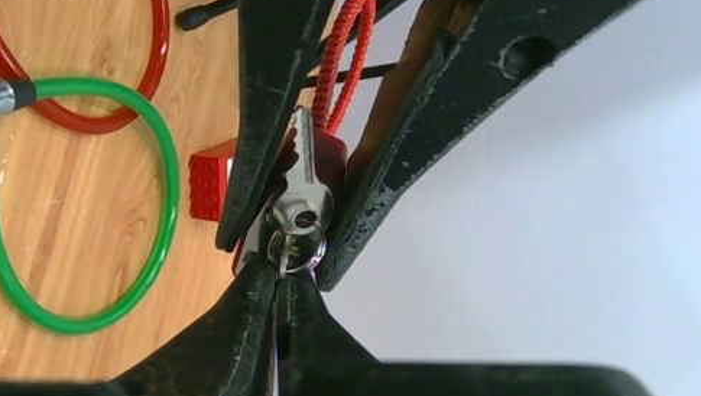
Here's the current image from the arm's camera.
Does pixel 567,122 sit beyond the 40 cm mark from the camera? Yes or no?
=> yes
Camera-to-pixel 249,159 range, in cm? Use a full sentence.
=> Relative to the camera, pixel 249,159 sits at a depth of 12.6 cm.
camera to pixel 607,230 longer than camera to pixel 297,328? Yes or no?
=> yes
In this image, is pixel 122,317 over 30 cm away from the camera? Yes or no?
=> yes
In terms of distance from the camera, by what margin does pixel 437,337 exceed pixel 495,9, in cm? Use a full sentence.
=> The depth of pixel 437,337 exceeds that of pixel 495,9 by 69.1 cm.
What distance is there between pixel 122,317 and pixel 567,122, in cm? Use a full sentence.
=> The Euclidean distance from pixel 122,317 to pixel 567,122 measures 59.8 cm.
Now find how far pixel 607,230 is from pixel 249,159. In cm, please. Use a full sentence.
=> The distance from pixel 249,159 to pixel 607,230 is 73.0 cm.
